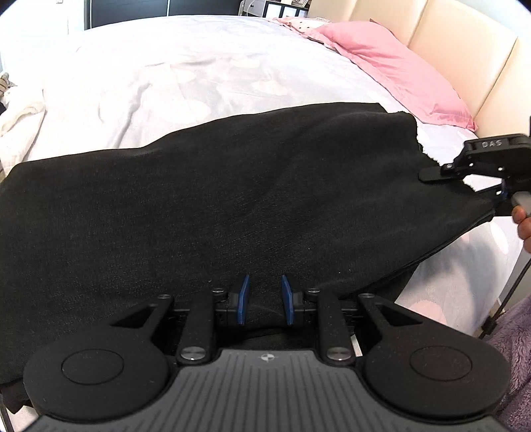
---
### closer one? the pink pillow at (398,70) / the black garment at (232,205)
The black garment.

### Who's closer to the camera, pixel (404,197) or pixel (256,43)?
Pixel (404,197).

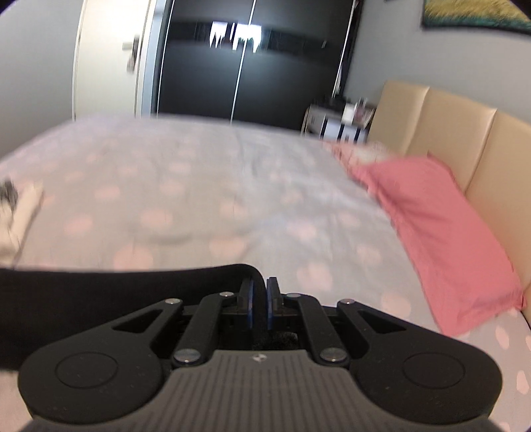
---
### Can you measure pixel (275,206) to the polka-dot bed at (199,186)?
208 mm.

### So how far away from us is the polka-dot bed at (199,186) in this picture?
647 mm.

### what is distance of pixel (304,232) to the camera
561 mm.

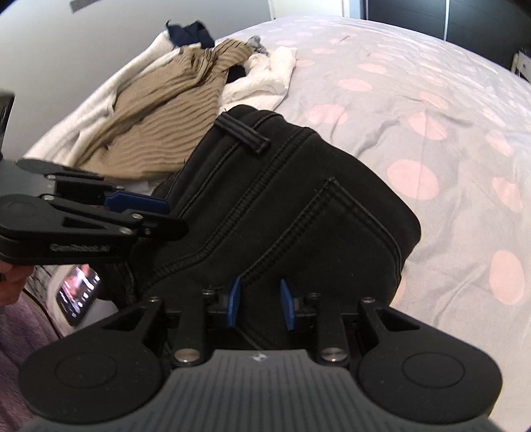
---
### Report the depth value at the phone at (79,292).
244 mm.

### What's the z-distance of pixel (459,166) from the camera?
272 mm.

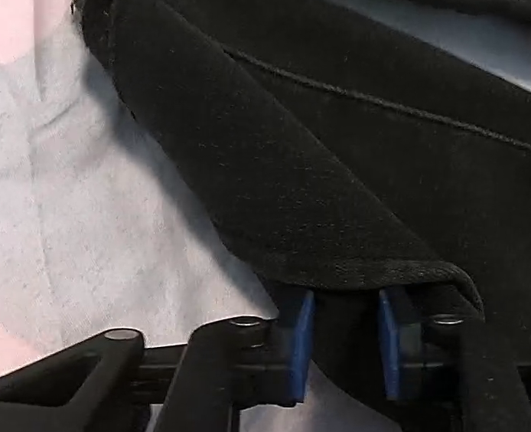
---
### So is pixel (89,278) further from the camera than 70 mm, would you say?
Yes.

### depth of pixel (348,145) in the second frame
1188 mm.

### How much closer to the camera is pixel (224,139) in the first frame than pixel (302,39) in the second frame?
1595 mm.

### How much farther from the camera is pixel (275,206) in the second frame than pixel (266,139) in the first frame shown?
434 mm.

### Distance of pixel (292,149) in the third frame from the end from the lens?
1106 mm.

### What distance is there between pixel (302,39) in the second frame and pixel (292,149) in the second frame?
1523 mm.

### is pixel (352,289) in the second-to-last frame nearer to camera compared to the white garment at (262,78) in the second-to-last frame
Yes.

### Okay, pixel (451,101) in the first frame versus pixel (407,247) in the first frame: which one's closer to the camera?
Pixel (407,247) in the first frame.

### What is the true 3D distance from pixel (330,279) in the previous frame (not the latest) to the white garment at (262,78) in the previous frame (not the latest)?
369 mm.

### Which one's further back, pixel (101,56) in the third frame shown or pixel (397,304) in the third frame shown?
Pixel (101,56) in the third frame shown.

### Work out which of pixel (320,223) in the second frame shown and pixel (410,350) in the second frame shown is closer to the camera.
Pixel (410,350) in the second frame shown.

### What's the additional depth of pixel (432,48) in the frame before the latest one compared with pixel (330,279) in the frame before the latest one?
515 mm.

